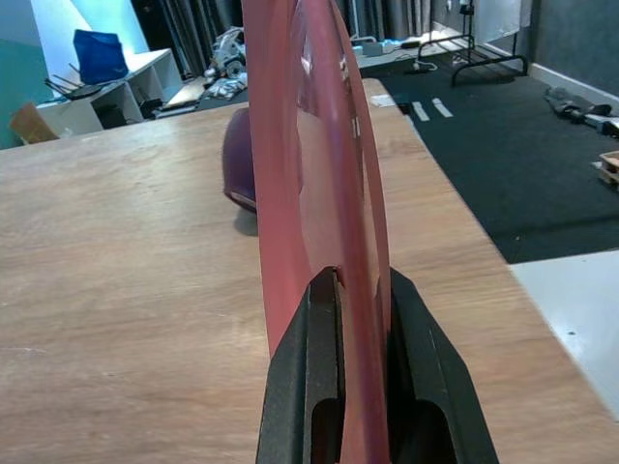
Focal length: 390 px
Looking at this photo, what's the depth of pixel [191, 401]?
19.3 centimetres
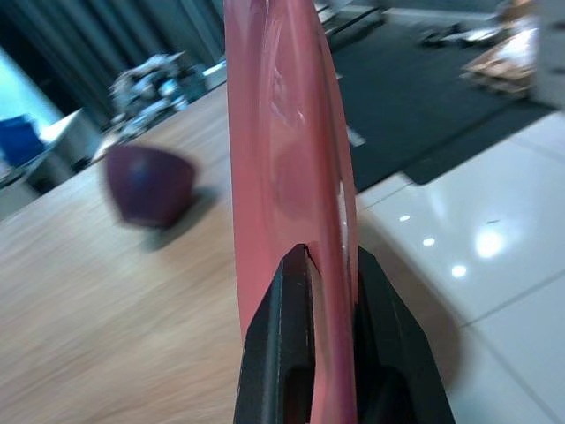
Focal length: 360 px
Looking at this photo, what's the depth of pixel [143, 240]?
31.6 centimetres
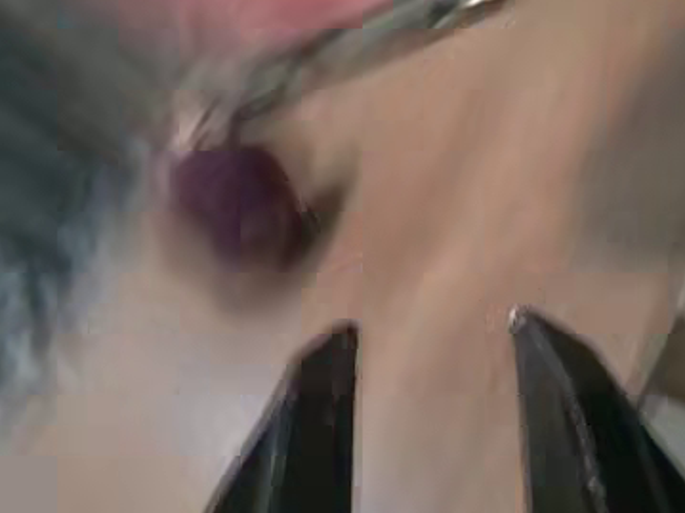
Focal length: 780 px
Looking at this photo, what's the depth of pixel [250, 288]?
46.5 centimetres
